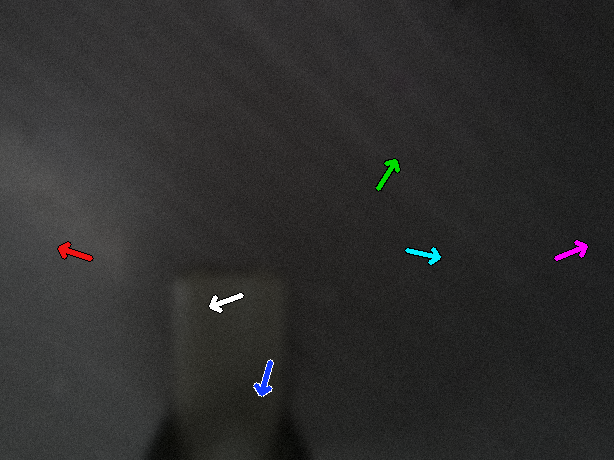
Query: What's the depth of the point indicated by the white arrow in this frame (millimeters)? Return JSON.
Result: {"value_mm": 74}
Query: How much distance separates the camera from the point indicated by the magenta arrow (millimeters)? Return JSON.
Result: {"value_mm": 89}
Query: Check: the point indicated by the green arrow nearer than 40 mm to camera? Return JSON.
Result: {"value": false}
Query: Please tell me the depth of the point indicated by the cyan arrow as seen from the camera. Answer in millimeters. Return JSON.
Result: {"value_mm": 84}
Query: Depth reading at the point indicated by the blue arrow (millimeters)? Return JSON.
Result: {"value_mm": 81}
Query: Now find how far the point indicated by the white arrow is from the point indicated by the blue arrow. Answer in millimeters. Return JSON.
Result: {"value_mm": 23}
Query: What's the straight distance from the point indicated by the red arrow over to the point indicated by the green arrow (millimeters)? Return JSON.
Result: {"value_mm": 69}
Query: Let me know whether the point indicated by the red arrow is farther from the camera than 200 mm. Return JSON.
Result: {"value": false}
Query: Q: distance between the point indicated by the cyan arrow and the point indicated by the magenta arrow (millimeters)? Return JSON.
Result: {"value_mm": 29}
